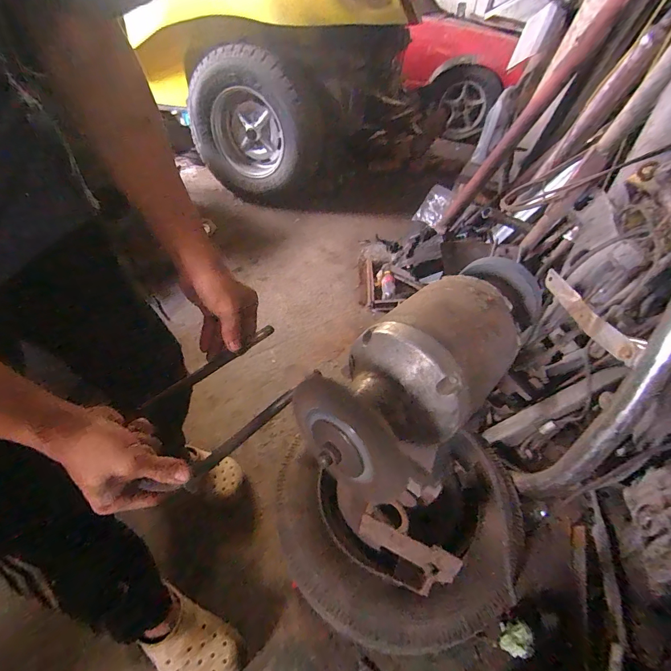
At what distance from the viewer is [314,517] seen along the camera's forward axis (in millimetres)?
719

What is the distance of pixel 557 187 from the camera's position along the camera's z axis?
118.1 centimetres

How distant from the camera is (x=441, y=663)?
0.681m

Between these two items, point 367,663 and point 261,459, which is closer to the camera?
point 367,663

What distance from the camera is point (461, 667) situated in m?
0.678

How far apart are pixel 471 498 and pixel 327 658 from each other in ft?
1.342

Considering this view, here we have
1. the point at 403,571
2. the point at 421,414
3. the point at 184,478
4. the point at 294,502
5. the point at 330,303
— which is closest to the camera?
the point at 184,478

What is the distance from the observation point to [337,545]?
27.11 inches

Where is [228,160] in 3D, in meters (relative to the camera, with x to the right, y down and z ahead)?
(-0.651, -1.067, 2.192)

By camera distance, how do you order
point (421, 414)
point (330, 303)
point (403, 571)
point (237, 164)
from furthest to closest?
1. point (237, 164)
2. point (330, 303)
3. point (403, 571)
4. point (421, 414)

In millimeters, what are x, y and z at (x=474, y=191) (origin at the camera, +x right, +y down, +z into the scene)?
(675, -700, 1743)

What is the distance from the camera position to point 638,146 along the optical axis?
1.060 meters

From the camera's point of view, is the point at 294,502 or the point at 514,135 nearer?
the point at 294,502

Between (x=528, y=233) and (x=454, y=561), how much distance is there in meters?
1.139

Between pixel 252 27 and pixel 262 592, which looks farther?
pixel 252 27

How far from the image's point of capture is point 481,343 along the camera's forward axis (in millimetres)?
400

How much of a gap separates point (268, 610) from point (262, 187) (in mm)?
2113

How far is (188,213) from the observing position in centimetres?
37.0

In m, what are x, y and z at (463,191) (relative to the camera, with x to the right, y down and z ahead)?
(0.644, -0.727, 1.810)

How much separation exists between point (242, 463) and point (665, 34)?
1.481 meters

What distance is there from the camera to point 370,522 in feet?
2.054

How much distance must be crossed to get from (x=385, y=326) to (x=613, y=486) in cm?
85.6

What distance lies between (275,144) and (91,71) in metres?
1.940
